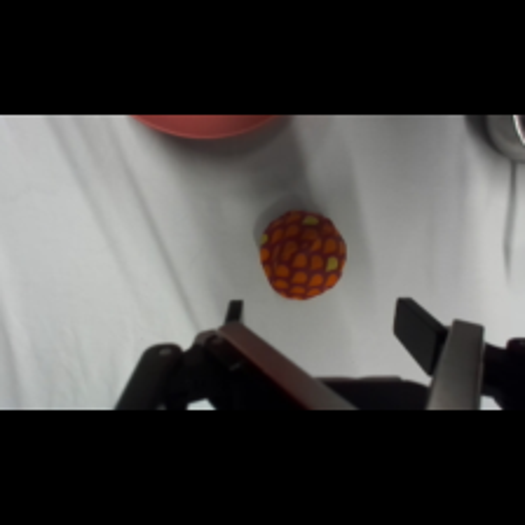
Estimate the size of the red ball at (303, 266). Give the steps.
Physical size ≈ 7.0 cm
Endpoints: (303, 212), (303, 298)
Size in pixels = 298 − 212 = 86 px
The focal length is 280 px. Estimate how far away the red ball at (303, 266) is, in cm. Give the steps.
Distance = focal length × physical size ÷ size in pixels = 280 × 7.0 ÷ 86 = 22.8 cm
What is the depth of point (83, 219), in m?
0.261
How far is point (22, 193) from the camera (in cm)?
25.4
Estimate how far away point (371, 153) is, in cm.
24.2
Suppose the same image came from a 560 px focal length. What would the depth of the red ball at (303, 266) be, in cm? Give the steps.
Distance = focal length × physical size ÷ size in pixels = 560 × 7.0 ÷ 86 = 45.6 cm
